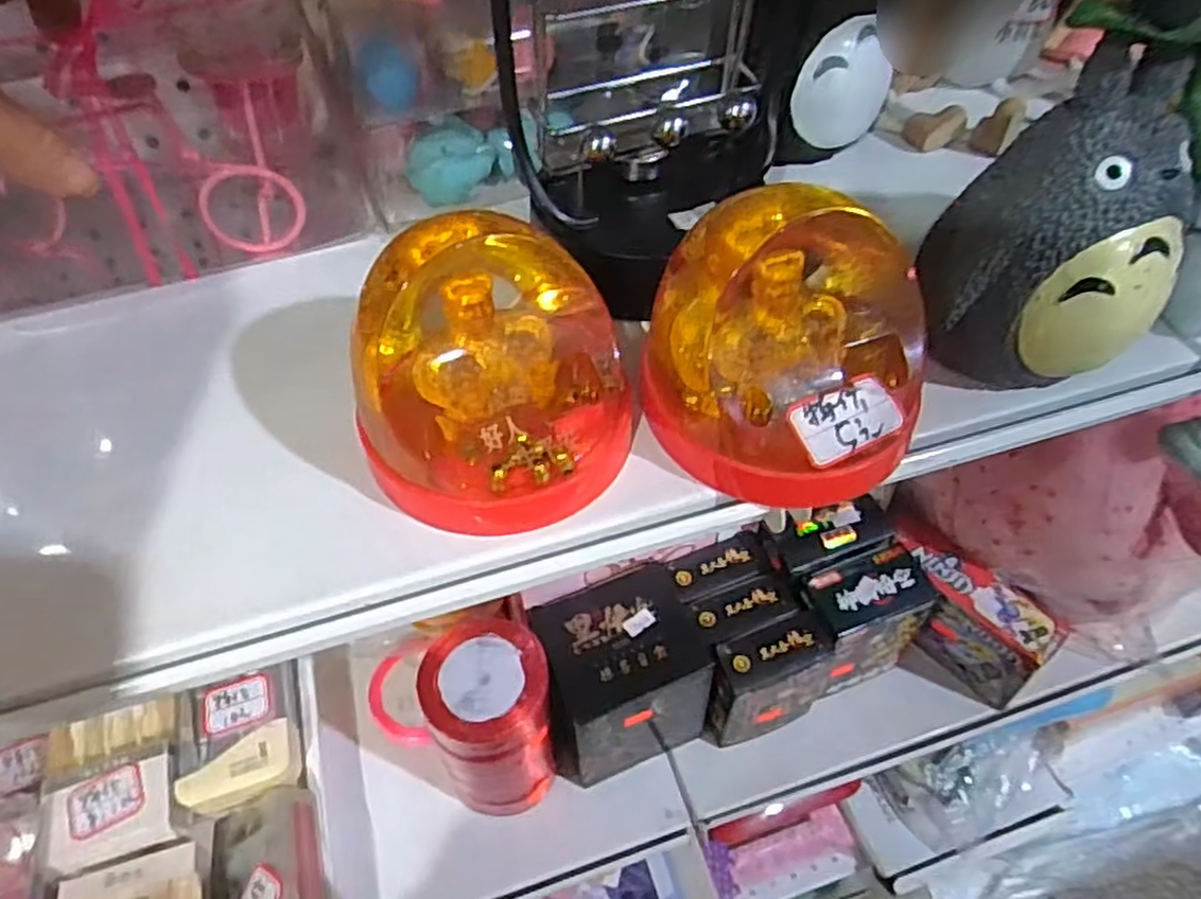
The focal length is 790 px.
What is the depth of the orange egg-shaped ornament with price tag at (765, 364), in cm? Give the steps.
Endpoints: (781, 182), (781, 508)
Actual span ≈ 10.7 cm
Span in pixels = 508 - 182 = 326 px
Depth = focal length × actual span / span in pixels = 790 × 10.7 / 326 = 25.9 cm
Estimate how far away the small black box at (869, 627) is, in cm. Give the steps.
Endpoints: (898, 542), (825, 693)
Actual span ≈ 13.0 cm
Span in pixels = √((898 - 825)² + (693 - 542)²) = 168 px
Depth = focal length × actual span / span in pixels = 790 × 13.0 / 168 = 61.1 cm
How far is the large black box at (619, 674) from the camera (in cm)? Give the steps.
Endpoints: (587, 587), (653, 757)
Actual span ≈ 13.5 cm
Span in pixels = √((653 - 587)² + (757 - 587)²) = 182 px
Depth = focal length × actual span / span in pixels = 790 × 13.5 / 182 = 58.6 cm
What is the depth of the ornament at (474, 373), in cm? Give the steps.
Endpoints: (491, 209), (491, 536)
Actual span ≈ 10.9 cm
Span in pixels = 536 - 209 = 327 px
Depth = focal length × actual span / span in pixels = 790 × 10.9 / 327 = 26.3 cm
